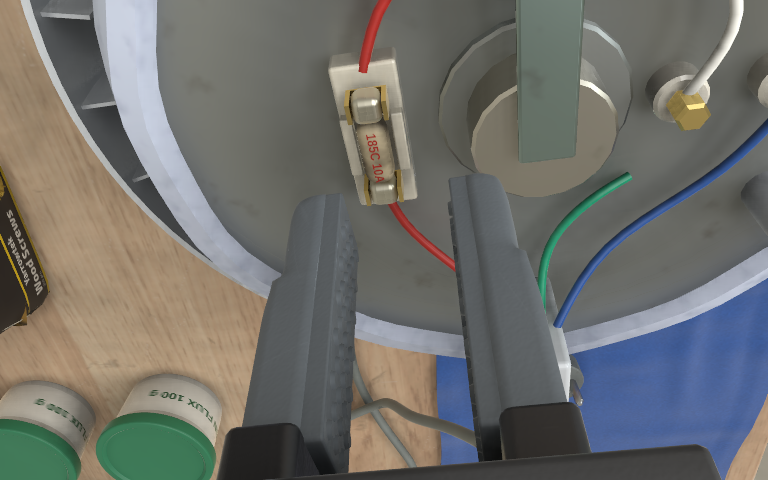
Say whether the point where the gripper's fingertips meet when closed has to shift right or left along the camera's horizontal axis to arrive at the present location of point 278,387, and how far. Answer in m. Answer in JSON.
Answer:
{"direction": "left", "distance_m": 0.019}

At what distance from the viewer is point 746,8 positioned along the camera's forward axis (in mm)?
141

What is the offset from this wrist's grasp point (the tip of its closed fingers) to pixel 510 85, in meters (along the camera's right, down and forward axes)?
(0.024, -0.029, 0.007)

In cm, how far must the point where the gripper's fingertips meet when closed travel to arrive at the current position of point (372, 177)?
2.8

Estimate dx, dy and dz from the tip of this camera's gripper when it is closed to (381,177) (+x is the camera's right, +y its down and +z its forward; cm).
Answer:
(-0.4, -1.0, 2.5)

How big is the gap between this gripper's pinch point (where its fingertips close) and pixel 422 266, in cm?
7.0

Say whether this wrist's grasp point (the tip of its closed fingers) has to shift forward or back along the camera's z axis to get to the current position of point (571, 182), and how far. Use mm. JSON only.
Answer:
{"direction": "forward", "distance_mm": 23}

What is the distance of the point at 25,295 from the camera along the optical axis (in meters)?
0.38

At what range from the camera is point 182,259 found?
39.1 cm

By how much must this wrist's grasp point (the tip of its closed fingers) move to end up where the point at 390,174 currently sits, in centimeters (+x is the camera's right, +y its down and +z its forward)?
(-0.2, -1.1, 2.6)

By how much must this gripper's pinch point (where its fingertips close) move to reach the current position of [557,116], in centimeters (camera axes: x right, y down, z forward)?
(3.4, -2.2, 0.5)

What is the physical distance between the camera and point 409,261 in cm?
19.6

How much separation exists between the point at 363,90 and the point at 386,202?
31 mm

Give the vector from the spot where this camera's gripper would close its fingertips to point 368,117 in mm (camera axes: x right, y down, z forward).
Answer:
(-7, -23, 14)

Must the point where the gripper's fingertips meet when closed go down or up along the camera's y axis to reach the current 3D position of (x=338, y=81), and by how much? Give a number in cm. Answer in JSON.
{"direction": "up", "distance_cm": 3.2}

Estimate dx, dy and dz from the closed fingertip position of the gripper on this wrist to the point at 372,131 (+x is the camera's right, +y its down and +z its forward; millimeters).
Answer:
(-6, -20, 16)

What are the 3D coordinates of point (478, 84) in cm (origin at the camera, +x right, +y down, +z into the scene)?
(2.3, -3.7, 14.9)

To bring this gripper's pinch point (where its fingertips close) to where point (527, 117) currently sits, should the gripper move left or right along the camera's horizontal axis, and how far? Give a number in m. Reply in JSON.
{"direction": "right", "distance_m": 0.028}
